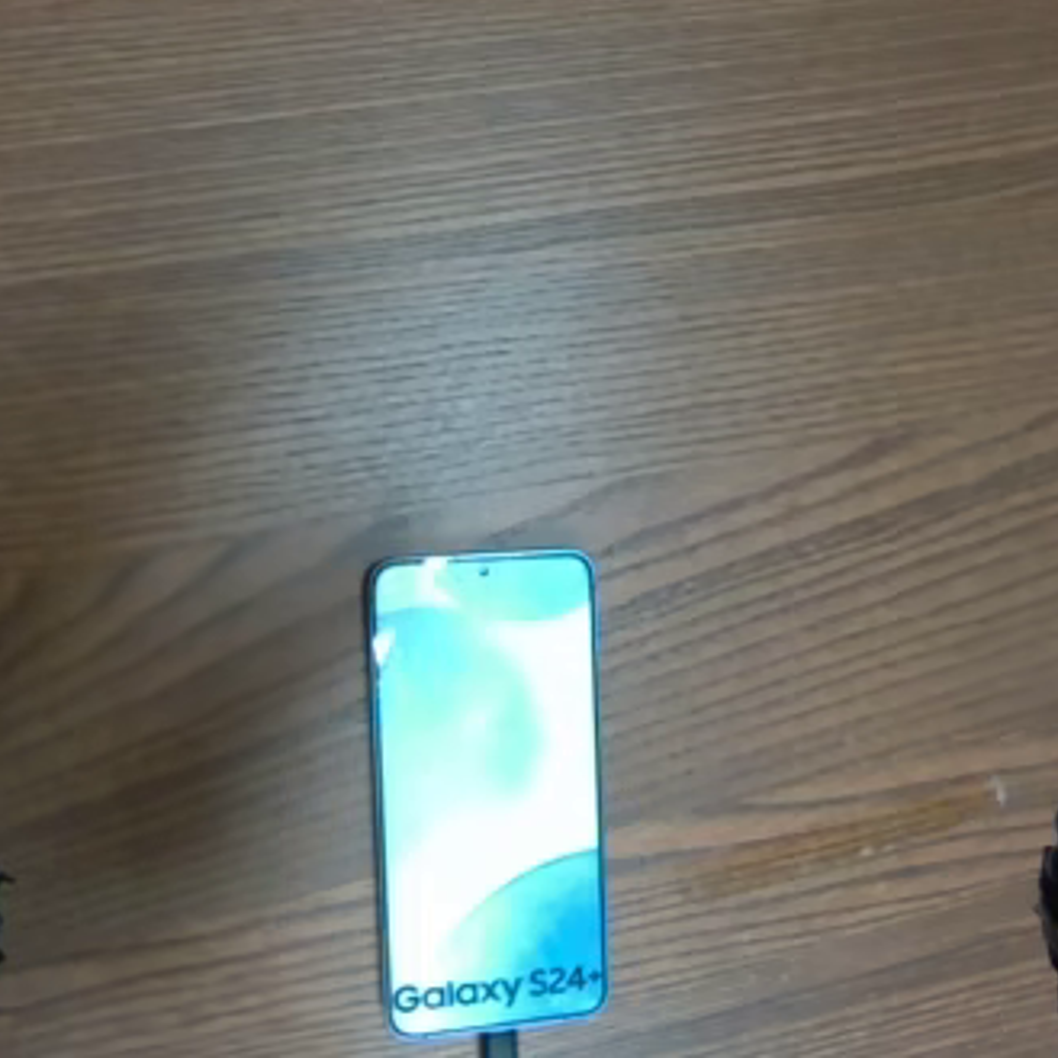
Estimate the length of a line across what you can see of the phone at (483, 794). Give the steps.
Actual span ≈ 7.4 cm
Edge pixels: (378, 799), (600, 789)
Span in pixels = √((600 − 378)² + (799 − 789)²) = 222 px
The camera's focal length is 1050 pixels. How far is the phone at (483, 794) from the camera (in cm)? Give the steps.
Distance from the camera = focal length × actual span / span in pixels = 1050 × 7.4 / 222 = 35.0 cm
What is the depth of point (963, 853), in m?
0.387
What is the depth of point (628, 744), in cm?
36.2
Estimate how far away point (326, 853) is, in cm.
34.3
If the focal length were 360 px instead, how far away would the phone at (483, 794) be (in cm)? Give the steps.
Distance from the camera = focal length × actual span / span in pixels = 360 × 7.4 / 222 = 12.0 cm
